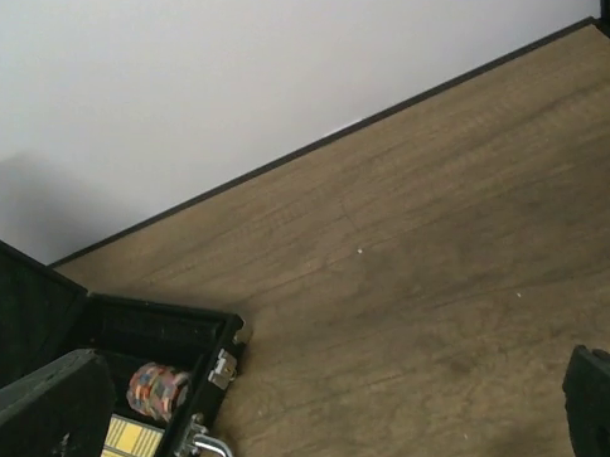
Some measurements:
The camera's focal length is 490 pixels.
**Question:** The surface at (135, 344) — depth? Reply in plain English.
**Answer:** Measured from the camera, the surface at (135, 344) is 49.6 centimeters away.

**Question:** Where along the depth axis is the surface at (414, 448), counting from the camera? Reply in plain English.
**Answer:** The depth of the surface at (414, 448) is 32.9 centimeters.

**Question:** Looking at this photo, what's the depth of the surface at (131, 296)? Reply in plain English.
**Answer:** From where the picture was taken, the surface at (131, 296) is about 55.9 centimeters away.

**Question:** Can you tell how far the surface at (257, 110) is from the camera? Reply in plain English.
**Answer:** Seen from the camera, the surface at (257, 110) lies at a depth of 54.8 centimeters.

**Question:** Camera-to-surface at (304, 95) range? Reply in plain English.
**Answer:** The estimated depth of the surface at (304, 95) from the camera is 54.1 centimeters.

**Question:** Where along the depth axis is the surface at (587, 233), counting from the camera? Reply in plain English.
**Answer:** From where the picture was taken, the surface at (587, 233) is about 35.9 centimeters away.

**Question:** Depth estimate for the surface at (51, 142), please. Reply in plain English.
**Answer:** The surface at (51, 142) has a depth from the camera of 55.1 centimeters.

